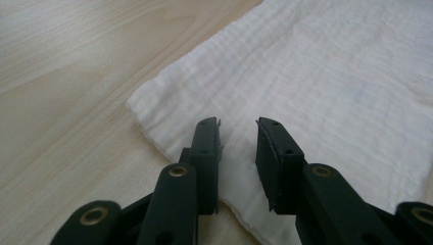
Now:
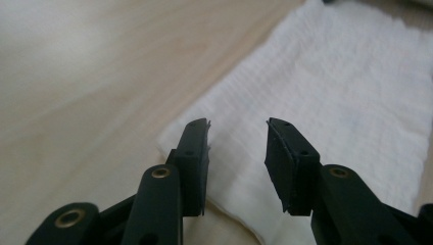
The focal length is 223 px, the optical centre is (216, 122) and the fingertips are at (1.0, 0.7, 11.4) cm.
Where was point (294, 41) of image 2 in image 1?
[294, 3]
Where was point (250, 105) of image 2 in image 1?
[238, 69]
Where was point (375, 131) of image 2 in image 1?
[382, 102]
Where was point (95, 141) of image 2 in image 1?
[62, 122]
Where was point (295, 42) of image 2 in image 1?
[295, 4]
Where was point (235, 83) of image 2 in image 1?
[223, 43]
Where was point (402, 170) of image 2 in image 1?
[412, 147]
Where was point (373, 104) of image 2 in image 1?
[382, 74]
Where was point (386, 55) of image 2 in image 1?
[402, 24]
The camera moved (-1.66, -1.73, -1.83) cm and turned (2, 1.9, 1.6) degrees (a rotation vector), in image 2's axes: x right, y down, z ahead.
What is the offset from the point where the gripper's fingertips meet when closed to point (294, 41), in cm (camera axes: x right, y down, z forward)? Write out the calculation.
In image 1: (294, 3)
Lens distortion: small
Corrected for the turn = (294, 3) rotated by (-2, -1.9, -1.6) degrees = (281, 12)
Disparity in y = 12 - 41 = -29 px
Pixels from centre = 12 - 122 = -110 px
Depth = (focal length * move down - pixels from centre * move ahead) / disparity = (223 * (-1.73) - (-110) * (-1.83)) / (-29) = (-385.79 - 201.3) / (-29) = -587.09 / (-29) = 20.2 cm
Right of the camera = (x - centre x) * depth / focal length = (294 - 216) * 20.2 / 223 = 7.1 cm
Down from the camera = (y - centre y) * depth / focal length = (41 - 122) * 20.2 / 223 = -7.3 cm
Offset = (right, down, depth) - fingertips = (7.1, -7.3, 20.2) - (1.0, 0.7, 11.4) = (6.1, -8.0, 8.8) cm
If I closed now, would that point be between the fingertips? no
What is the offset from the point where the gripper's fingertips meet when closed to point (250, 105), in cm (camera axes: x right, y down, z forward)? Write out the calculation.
In image 1: (238, 69)
Lens distortion: small
Corrected for the turn = (238, 69) rotated by (-2, -1.9, -1.6) degrees = (229, 77)
Disparity in y = 77 - 105 = -28 px
Pixels from centre = 77 - 122 = -45 px
Depth = (focal length * move down - pixels from centre * move ahead) / disparity = (223 * (-1.73) - (-45) * (-1.83)) / (-28) = (-385.79 - 82.35) / (-28) = -468.14 / (-28) = 16.7 cm
Right of the camera = (x - centre x) * depth / focal length = (250 - 216) * 16.7 / 223 = 2.5 cm
Down from the camera = (y - centre y) * depth / focal length = (105 - 122) * 16.7 / 223 = -1.3 cm
Offset = (right, down, depth) - fingertips = (2.5, -1.3, 16.7) - (1.0, 0.7, 11.4) = (1.5, -2.0, 5.3) cm
If I closed now, would that point be between the fingertips? no
